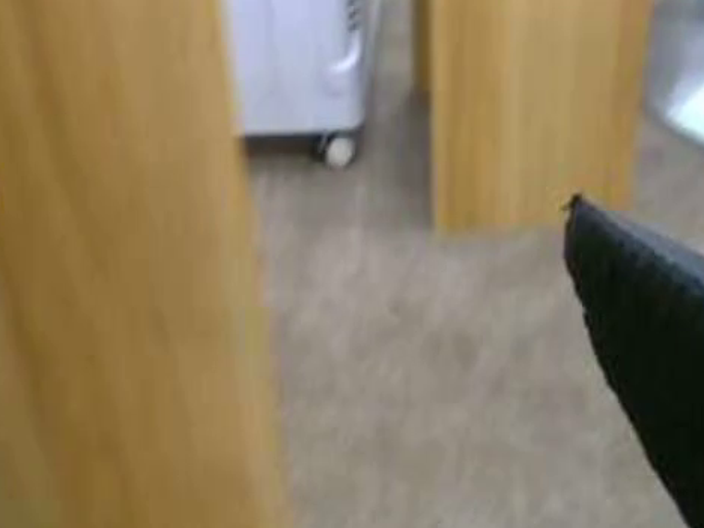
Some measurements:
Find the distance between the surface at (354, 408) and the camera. Maybe 82.0 centimeters.
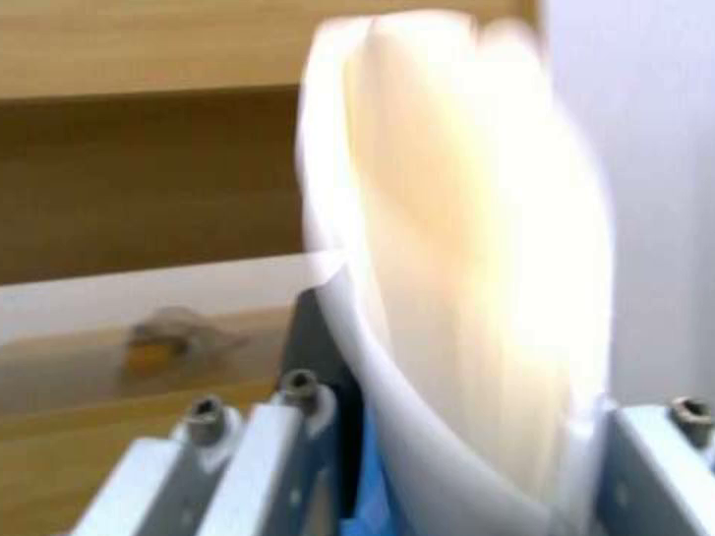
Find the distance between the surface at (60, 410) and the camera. Maybe 48.6 centimeters.
